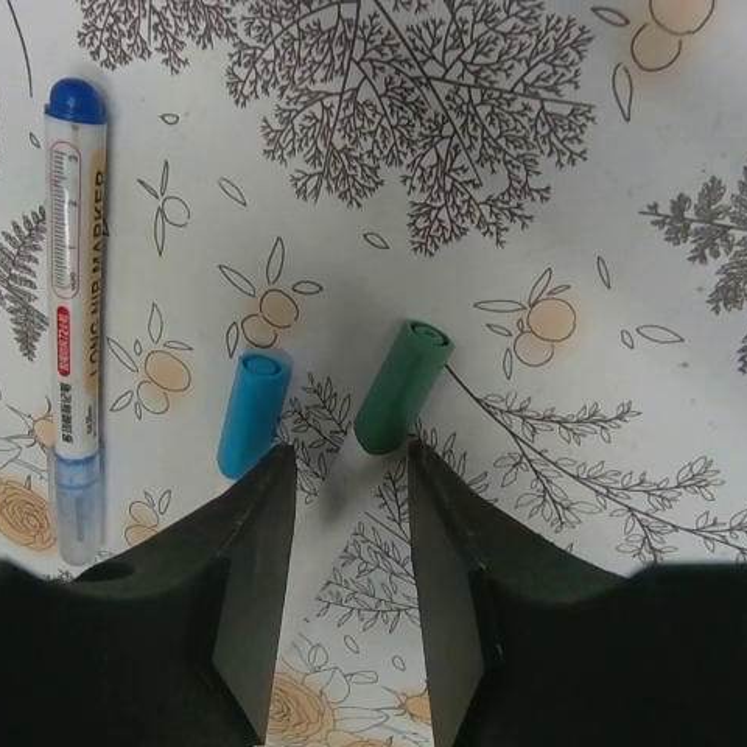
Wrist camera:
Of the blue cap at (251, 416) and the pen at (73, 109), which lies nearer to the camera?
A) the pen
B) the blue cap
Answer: A
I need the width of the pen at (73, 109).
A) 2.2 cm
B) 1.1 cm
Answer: B
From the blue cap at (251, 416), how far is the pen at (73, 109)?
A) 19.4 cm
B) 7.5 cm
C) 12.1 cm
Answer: B
